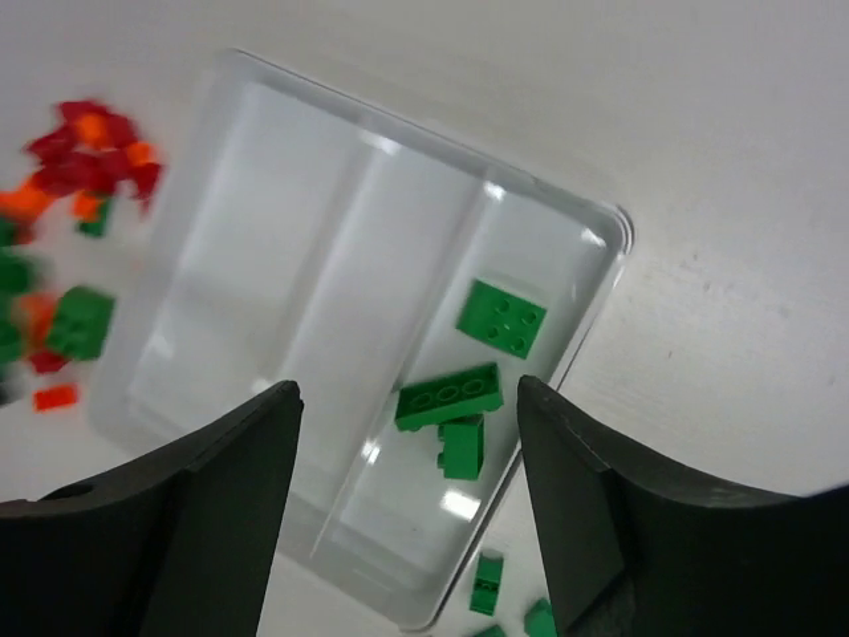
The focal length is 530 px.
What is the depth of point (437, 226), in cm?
32.5
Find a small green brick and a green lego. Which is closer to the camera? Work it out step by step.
Small green brick: at (84, 311), depth ≈ 37.1 cm
Green lego: at (506, 321), depth ≈ 29.8 cm
Compare the depths: 29.8 < 37.1
Closer to the camera: green lego
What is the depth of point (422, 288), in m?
0.329
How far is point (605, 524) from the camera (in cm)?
7.6
